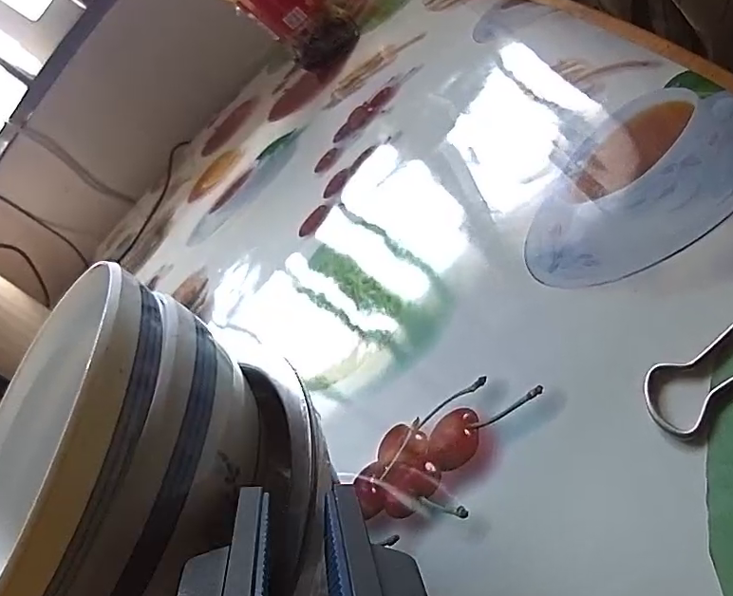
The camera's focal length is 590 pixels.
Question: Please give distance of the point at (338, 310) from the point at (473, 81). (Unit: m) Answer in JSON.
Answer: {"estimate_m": 0.134}

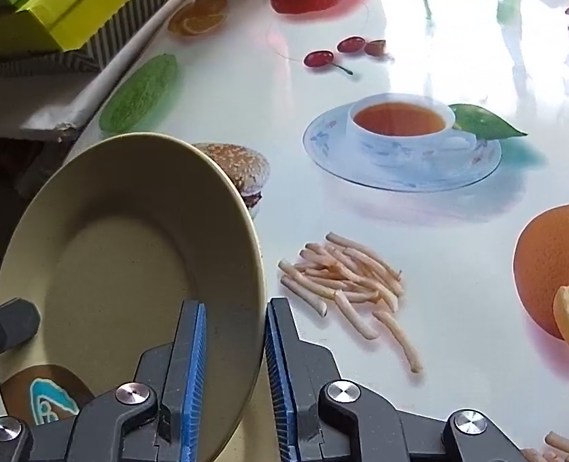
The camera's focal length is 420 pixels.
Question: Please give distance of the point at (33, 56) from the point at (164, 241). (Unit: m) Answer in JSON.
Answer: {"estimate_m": 0.451}

